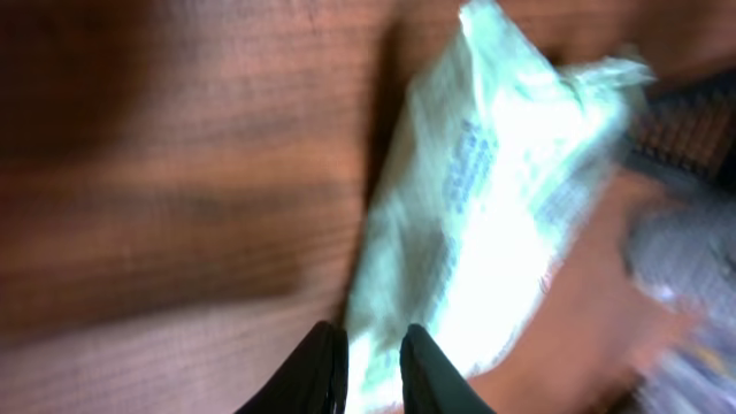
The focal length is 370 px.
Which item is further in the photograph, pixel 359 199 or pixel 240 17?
pixel 359 199

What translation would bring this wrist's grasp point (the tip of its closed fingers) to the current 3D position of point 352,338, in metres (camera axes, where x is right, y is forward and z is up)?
(-0.004, 0.020, -0.007)

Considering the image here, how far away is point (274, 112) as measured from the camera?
0.077m

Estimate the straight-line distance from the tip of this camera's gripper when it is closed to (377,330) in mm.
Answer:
15

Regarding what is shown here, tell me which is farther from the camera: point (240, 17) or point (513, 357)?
point (513, 357)

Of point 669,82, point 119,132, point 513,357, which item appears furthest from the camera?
point 513,357

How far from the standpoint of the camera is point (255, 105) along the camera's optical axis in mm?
74

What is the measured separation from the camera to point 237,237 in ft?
0.280

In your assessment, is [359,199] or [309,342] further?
[359,199]

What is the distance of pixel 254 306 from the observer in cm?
9.7

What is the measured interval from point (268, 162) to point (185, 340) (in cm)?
4.8

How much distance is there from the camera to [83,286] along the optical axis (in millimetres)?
71

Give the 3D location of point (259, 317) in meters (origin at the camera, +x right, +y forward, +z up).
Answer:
(-0.029, 0.099, -0.029)

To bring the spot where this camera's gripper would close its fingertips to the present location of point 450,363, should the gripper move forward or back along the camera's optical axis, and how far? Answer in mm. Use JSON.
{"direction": "back", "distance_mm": 25}

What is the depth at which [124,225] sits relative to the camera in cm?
7.1

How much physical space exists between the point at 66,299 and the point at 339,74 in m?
0.070

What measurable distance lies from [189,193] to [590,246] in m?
0.215

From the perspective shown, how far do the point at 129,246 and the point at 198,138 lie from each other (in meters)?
0.025

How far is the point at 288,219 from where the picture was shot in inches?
3.56

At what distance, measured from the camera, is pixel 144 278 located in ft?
0.253

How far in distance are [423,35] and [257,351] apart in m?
0.094

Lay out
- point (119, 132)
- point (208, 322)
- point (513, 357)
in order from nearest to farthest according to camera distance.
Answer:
point (119, 132) < point (208, 322) < point (513, 357)

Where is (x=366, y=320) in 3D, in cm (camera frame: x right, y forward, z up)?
(-0.1, 11.2, -3.4)

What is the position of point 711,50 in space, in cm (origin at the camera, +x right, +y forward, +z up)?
(17.0, 18.4, 7.8)

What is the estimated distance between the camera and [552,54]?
4.63 inches

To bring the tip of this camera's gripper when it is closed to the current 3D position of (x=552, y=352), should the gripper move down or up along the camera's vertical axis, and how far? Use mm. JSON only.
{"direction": "down", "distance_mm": 69}
